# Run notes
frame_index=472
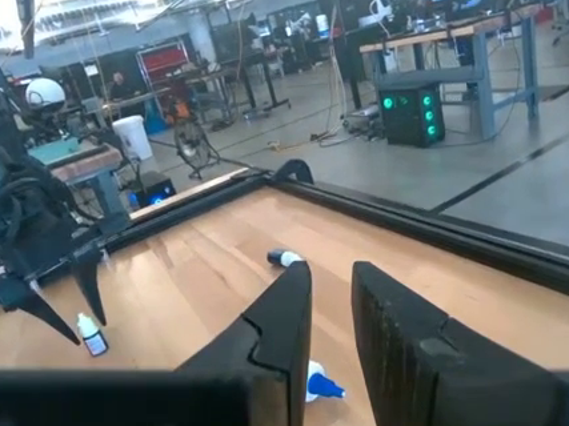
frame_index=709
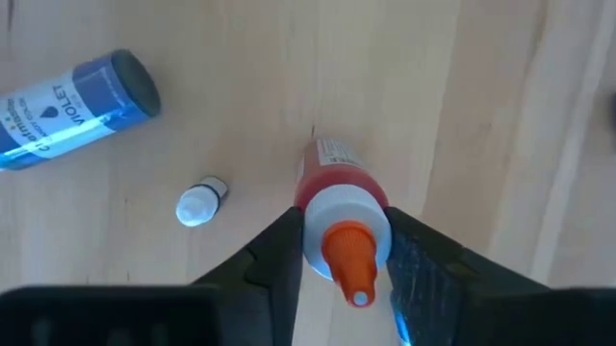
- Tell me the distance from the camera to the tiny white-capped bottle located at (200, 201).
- The tiny white-capped bottle located at (200, 201) lies at roughly 0.15 m from the camera.
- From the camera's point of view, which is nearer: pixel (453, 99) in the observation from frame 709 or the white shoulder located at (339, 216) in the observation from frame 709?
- Comparing how far pixel (453, 99) in the observation from frame 709 and the white shoulder located at (339, 216) in the observation from frame 709 are from the camera, the nearer is the white shoulder located at (339, 216) in the observation from frame 709.
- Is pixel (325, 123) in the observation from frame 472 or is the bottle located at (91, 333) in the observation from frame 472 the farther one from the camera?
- Between pixel (325, 123) in the observation from frame 472 and the bottle located at (91, 333) in the observation from frame 472, the greater distance from the camera belongs to pixel (325, 123) in the observation from frame 472.
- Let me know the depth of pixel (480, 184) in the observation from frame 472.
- The range from the camera to pixel (480, 184) in the observation from frame 472 is 2.53 m.
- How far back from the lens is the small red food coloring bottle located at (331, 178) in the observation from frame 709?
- The small red food coloring bottle located at (331, 178) in the observation from frame 709 is at a depth of 0.11 m.
